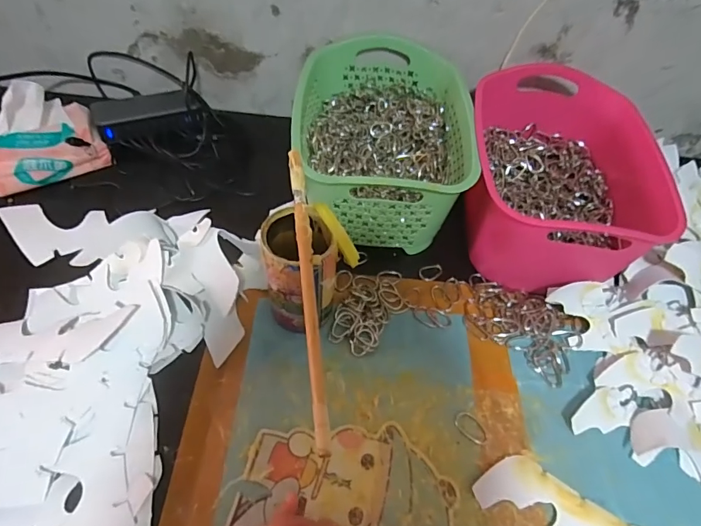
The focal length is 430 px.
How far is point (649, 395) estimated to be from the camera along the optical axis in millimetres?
432

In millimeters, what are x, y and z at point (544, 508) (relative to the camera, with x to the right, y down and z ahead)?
(163, 206, 360)

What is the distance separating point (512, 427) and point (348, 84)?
0.47 m

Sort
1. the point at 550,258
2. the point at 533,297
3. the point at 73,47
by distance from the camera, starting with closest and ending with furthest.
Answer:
the point at 550,258, the point at 533,297, the point at 73,47

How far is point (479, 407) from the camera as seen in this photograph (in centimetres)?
40.8

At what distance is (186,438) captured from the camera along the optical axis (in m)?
0.37

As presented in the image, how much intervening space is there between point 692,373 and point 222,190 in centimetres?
53.4

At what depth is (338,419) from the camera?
15.32 inches

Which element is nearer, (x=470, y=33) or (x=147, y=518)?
(x=147, y=518)

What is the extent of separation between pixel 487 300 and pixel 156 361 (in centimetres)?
34.4

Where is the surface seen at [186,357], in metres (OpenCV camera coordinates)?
(-0.158, 0.091, 0.414)

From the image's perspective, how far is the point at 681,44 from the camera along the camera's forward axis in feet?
1.80

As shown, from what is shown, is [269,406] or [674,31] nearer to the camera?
[269,406]

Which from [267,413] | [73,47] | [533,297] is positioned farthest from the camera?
[73,47]

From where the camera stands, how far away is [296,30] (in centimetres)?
56.4

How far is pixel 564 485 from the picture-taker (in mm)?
369

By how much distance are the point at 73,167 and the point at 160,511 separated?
0.41 meters

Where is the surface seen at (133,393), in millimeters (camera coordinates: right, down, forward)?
(-188, 113, 373)

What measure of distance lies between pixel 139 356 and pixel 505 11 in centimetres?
56.1

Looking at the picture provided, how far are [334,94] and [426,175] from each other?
0.18 metres

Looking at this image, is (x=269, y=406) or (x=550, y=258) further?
(x=550, y=258)

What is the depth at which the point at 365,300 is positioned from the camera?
0.46 m

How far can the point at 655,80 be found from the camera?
0.58 metres
